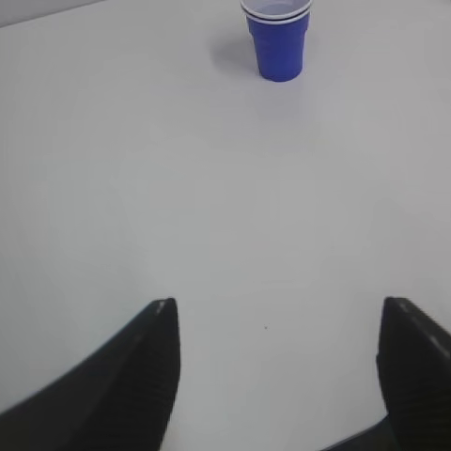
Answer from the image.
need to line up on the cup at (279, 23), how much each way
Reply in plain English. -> Needs 5mm to the right and 79mm up to point at the cup at (279, 23).
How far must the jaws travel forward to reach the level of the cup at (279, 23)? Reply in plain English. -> Close to 381mm.
